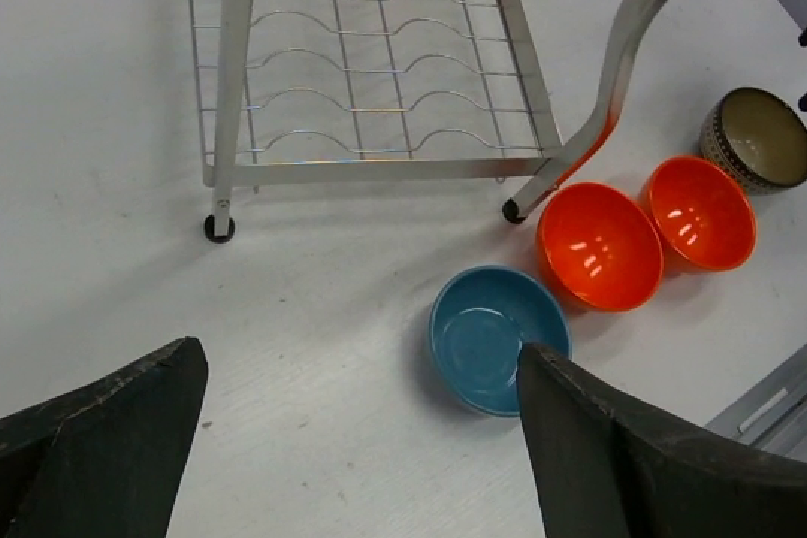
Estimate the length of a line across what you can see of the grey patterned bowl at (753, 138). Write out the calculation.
Actual span ~ 11.6 cm
Edges: (715, 106), (805, 180)
Span in the image = sqrt((805 - 715)**2 + (180 - 106)**2) = 117 px
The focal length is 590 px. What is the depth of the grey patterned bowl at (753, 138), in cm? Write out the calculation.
Distance = focal length * actual span / span in the image = 590 * 11.6 / 117 = 58.5 cm
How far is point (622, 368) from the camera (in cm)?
51.0
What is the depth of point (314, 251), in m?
0.47
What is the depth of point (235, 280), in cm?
44.4
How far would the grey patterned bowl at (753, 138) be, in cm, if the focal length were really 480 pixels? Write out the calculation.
Distance = focal length * actual span / span in the image = 480 * 11.6 / 117 = 47.6 cm
